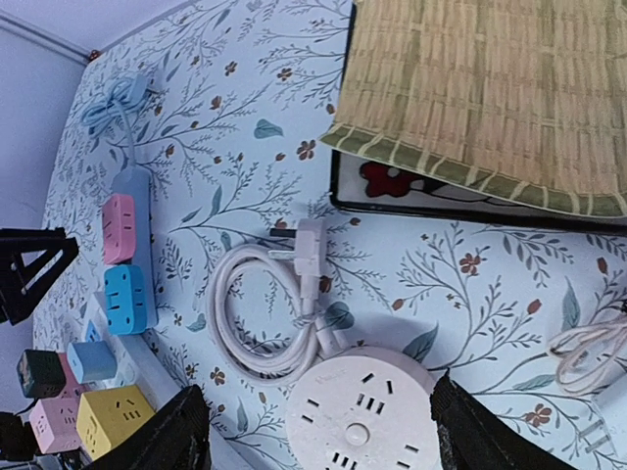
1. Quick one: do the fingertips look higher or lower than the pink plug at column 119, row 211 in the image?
lower
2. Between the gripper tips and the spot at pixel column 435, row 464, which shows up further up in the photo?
the gripper tips
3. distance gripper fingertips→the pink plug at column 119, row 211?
approx. 271 millimetres
